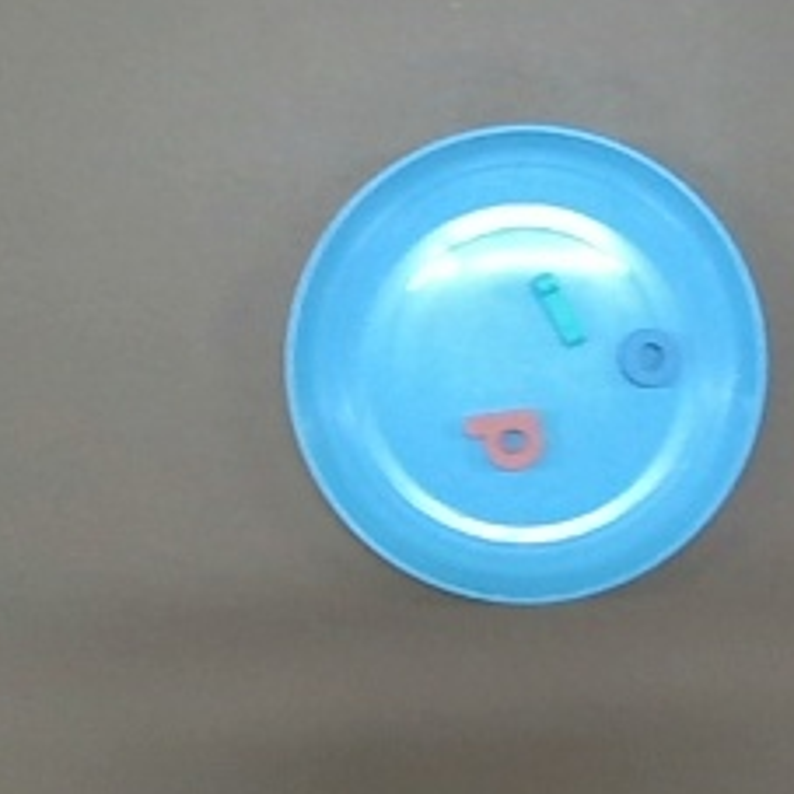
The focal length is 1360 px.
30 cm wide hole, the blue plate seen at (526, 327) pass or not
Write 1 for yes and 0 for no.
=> 1
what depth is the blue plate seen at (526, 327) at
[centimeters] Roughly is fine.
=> 58 cm.
